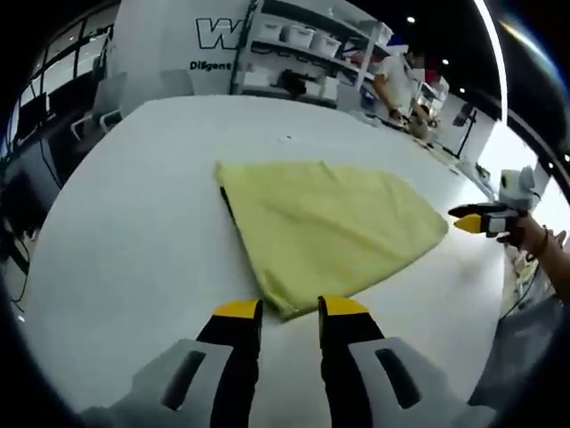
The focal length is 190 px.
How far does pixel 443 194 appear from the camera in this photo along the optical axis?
17.62 inches

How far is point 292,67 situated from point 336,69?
2.398 ft

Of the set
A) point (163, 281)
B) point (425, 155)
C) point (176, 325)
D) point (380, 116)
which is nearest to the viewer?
point (176, 325)

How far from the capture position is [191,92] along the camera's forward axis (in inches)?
56.21

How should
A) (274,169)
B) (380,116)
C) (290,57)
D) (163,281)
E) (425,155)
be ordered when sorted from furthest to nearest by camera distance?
(290,57) > (380,116) > (425,155) > (274,169) > (163,281)

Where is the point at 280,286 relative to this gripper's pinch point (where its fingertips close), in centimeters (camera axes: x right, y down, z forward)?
(-0.4, 0.6, 1.5)

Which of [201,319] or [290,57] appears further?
[290,57]

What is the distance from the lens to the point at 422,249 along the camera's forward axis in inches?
8.77

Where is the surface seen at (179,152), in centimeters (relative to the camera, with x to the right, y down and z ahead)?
(-18.8, -10.6, 27.3)

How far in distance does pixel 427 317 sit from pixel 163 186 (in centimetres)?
35.2

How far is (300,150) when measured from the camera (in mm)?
366

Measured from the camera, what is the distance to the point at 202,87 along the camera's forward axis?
5.859ft

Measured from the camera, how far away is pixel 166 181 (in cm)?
21.1

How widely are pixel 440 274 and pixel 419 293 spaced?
2.83 inches

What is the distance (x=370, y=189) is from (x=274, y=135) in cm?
23.8

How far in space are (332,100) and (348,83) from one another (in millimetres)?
934

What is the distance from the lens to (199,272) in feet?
0.460

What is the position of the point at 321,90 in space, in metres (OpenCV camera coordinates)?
(0.404, -1.559, 2.007)

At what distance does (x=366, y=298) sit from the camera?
15.5 cm

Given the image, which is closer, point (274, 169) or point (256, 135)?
point (274, 169)

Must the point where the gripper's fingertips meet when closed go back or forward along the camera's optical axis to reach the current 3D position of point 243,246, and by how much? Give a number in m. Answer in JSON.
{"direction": "forward", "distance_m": 0.047}

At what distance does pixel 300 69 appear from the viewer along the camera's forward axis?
2119mm

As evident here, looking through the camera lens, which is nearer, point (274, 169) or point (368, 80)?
point (274, 169)

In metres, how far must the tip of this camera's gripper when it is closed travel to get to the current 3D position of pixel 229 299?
0.047

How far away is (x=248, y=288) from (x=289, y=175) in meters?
0.179

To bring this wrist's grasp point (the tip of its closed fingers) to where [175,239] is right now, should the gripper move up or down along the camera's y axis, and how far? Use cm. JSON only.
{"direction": "up", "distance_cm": 2.6}

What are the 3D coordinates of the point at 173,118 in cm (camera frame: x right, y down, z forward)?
(-32.2, -26.5, 40.4)
